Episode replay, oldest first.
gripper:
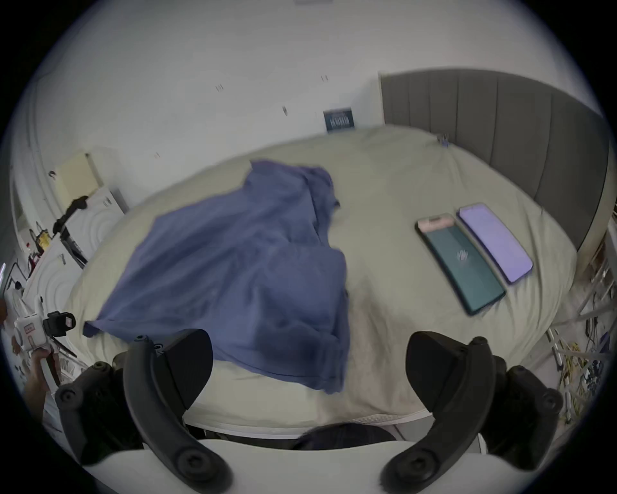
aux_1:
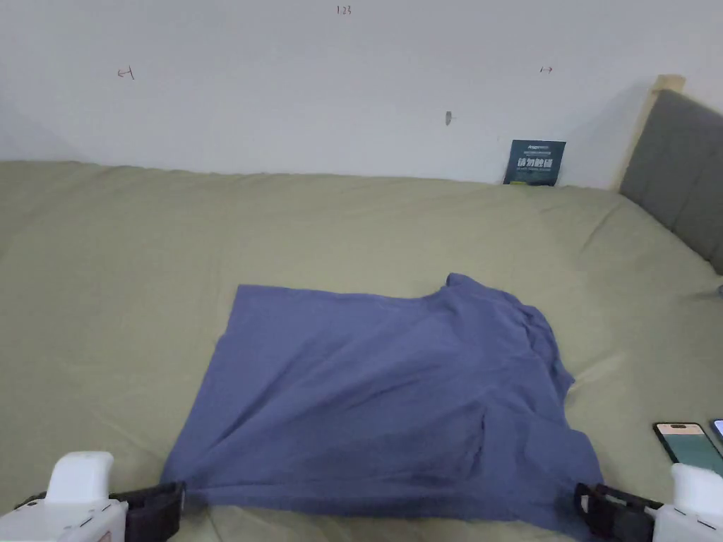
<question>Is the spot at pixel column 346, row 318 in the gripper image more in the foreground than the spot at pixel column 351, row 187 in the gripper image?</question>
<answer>Yes.</answer>
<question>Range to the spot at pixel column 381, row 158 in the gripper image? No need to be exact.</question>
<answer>About 16 in.</answer>
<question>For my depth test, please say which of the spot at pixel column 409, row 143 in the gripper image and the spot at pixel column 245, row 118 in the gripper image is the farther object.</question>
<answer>The spot at pixel column 245, row 118 in the gripper image.</answer>
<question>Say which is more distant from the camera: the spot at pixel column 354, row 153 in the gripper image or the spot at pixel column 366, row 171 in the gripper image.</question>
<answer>The spot at pixel column 354, row 153 in the gripper image.</answer>
